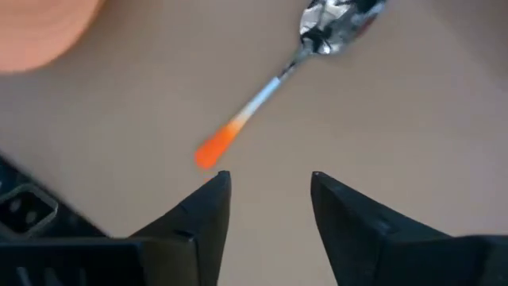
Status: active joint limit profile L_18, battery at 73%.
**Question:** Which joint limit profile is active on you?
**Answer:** The active joint limit profile is L_18.

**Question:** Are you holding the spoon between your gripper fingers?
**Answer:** No, the gripper is empty.

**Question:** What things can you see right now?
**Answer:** I can see a spoon with an orange-tipped handle, part of a rounded orange object, a dark object at the left, a pale surface and two black gripper fingers.

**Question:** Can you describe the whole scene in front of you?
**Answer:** A metal spoon lies on a plain, pale grayish-brown surface, its handle fading from white to orange at the tip. Part of a rounded orange object shows in the upper left corner, and a dark object sits at the lower left. The two black fingers of a gripper reach up from the bottom of the view, spread apart.

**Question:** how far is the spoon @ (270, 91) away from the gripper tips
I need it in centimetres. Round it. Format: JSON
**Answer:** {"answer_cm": 8}

